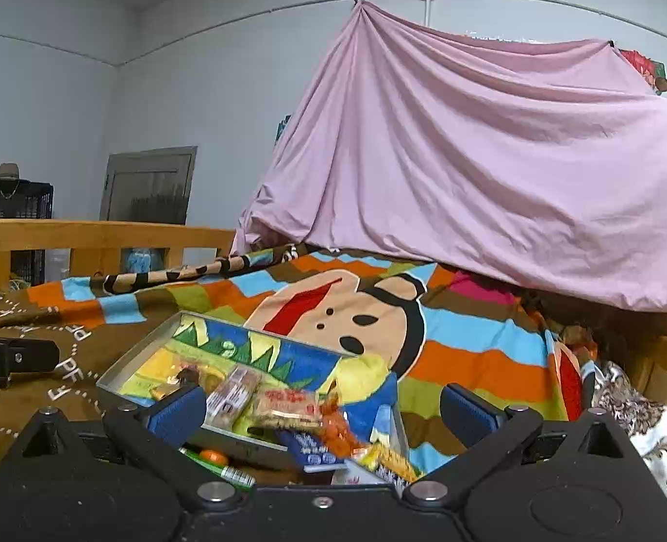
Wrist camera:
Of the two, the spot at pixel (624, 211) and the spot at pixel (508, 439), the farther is the spot at pixel (624, 211).
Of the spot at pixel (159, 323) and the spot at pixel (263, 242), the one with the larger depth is the spot at pixel (263, 242).
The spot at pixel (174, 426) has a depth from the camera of 9.5 centimetres.
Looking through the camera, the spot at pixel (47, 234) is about 52.9 centimetres away.
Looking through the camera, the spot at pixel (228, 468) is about 31.8 centimetres away.
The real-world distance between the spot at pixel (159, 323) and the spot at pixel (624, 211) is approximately 86.9 centimetres.
